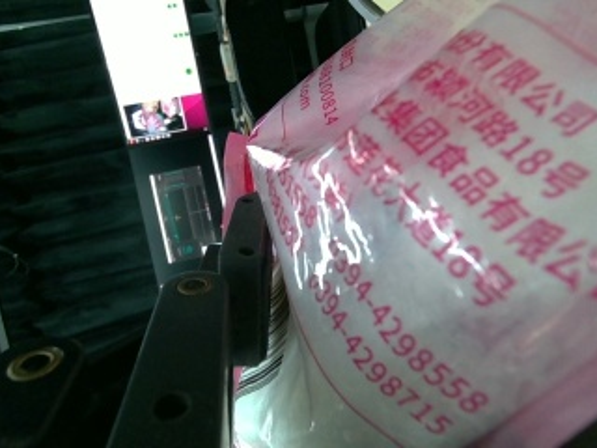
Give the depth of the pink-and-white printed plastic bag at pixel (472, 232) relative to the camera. about 0.06 m
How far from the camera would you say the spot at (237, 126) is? about 1.85 m
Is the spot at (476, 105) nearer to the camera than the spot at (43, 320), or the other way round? the spot at (476, 105)
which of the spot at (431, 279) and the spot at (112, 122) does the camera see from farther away the spot at (112, 122)
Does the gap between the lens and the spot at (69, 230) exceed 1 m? yes
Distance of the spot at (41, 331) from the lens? about 2.44 m
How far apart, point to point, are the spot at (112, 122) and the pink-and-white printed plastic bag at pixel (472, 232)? about 2.60 m
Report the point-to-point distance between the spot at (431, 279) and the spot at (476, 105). about 0.03 m
